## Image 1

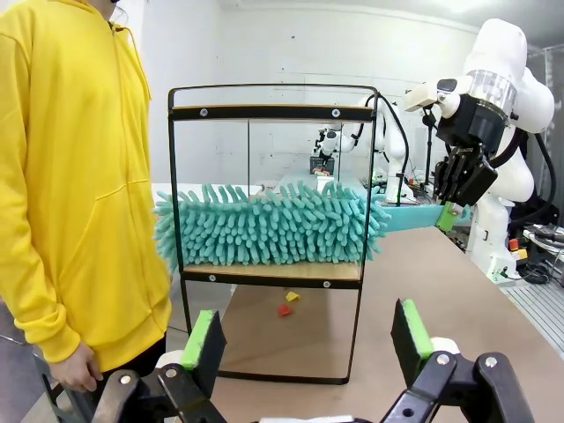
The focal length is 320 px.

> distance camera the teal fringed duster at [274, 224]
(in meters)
Approximately 0.4 meters.
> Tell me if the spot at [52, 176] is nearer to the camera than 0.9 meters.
Yes.
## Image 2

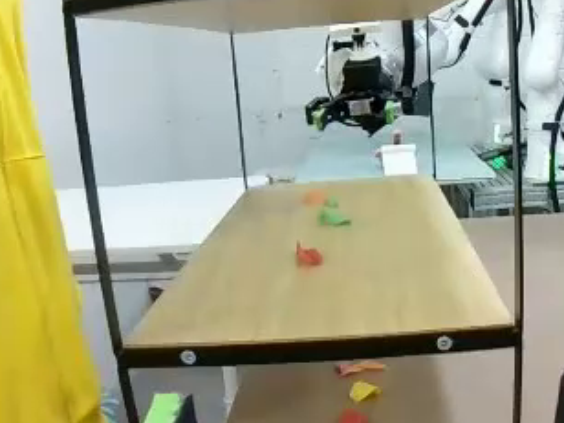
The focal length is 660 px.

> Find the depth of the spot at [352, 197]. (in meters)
That's 0.6 meters.
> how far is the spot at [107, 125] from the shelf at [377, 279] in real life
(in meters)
~2.5 meters
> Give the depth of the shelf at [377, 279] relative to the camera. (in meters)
The camera is 0.4 meters from the shelf at [377, 279].
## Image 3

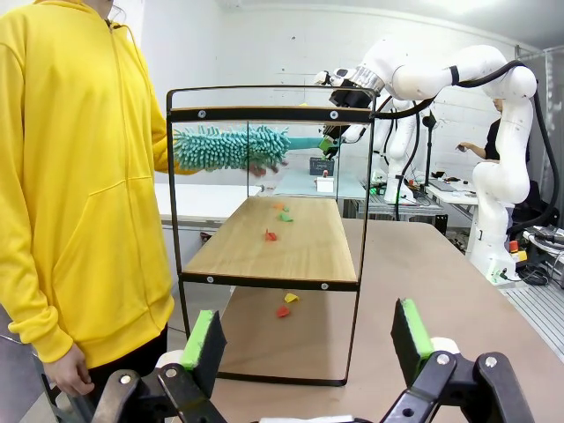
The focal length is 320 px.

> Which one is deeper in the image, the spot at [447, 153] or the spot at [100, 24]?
The spot at [447, 153] is deeper.
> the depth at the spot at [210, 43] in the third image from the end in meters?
I'd say 3.0 meters.
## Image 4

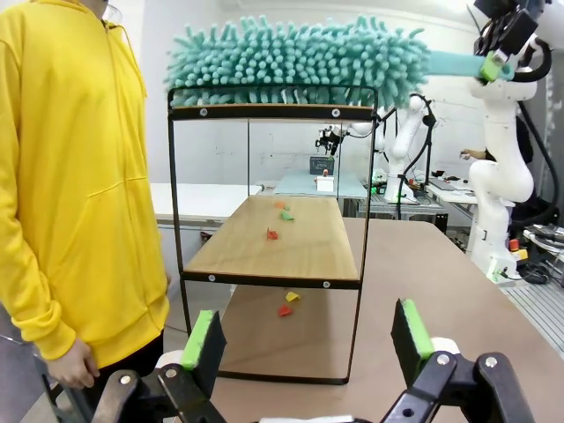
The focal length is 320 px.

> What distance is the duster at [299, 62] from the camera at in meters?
The duster at [299, 62] sits about 0.3 meters away.
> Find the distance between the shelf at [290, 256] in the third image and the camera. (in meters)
Around 0.4 meters.
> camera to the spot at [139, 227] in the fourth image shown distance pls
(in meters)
Roughly 0.5 meters from the viewpoint.
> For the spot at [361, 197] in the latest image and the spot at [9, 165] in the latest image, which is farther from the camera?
The farther one is the spot at [361, 197] in the latest image.
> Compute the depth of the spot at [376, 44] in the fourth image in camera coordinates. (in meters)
It's roughly 0.3 meters from the lens.
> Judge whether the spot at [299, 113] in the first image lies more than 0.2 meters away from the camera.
Yes.
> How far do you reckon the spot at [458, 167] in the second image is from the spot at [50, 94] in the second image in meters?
About 1.4 meters apart.
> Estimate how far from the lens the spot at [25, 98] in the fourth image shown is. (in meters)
It's about 0.3 meters away.
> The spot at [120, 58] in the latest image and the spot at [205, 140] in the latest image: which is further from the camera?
The spot at [205, 140] in the latest image is the farther one.
